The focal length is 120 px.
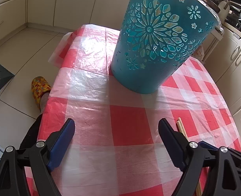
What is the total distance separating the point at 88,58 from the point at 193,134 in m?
0.239

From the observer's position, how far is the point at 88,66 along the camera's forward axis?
0.630 ft

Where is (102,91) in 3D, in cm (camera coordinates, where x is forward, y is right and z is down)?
(17.3, -2.5, -0.9)

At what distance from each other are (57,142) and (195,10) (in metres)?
0.174

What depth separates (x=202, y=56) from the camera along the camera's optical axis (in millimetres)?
768

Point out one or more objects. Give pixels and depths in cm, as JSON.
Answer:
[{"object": "checked tablecloth", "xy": [128, 123], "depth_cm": 15.7}, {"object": "chopsticks", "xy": [180, 127], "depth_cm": 17.4}]

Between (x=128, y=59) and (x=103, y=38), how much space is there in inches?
5.85

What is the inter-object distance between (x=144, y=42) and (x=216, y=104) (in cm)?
32.3

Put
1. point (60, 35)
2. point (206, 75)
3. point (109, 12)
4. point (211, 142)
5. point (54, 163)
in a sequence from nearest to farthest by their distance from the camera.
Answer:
point (54, 163) → point (211, 142) → point (206, 75) → point (109, 12) → point (60, 35)

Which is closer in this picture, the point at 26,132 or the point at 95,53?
the point at 95,53

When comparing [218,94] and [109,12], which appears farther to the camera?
[109,12]

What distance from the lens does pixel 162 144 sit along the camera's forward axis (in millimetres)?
154

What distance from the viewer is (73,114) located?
136mm

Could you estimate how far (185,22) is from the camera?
93mm

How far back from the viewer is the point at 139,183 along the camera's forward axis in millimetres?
112

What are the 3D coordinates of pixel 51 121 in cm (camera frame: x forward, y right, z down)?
(11.9, -7.7, 2.8)

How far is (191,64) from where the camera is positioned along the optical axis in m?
0.379

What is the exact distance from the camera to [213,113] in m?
0.251
